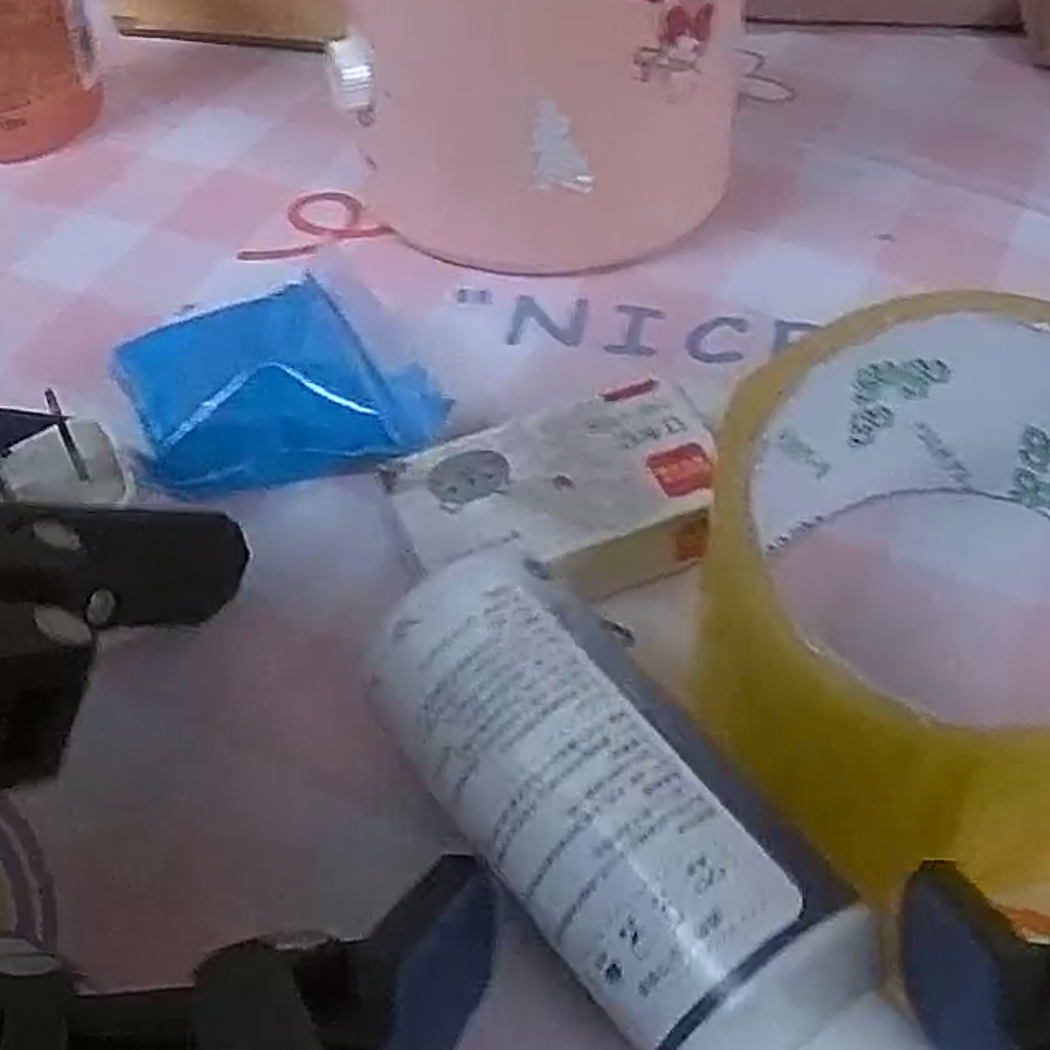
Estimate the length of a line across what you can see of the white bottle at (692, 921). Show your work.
True span ≈ 3.1 cm
Edges: (601, 1003), (794, 832)
Apparent span = √((794 - 601)² + (1003 - 832)²) = 258 px
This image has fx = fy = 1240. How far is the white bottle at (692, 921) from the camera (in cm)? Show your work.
Depth = focal length × true span / apparent span = 1240 × 3.1 / 258 = 14.9 cm
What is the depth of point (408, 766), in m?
0.181
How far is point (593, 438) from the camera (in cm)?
20.4
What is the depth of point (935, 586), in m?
0.209
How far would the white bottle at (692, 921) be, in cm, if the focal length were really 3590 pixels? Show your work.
Depth = focal length × true span / apparent span = 3590 × 3.1 / 258 = 43.1 cm
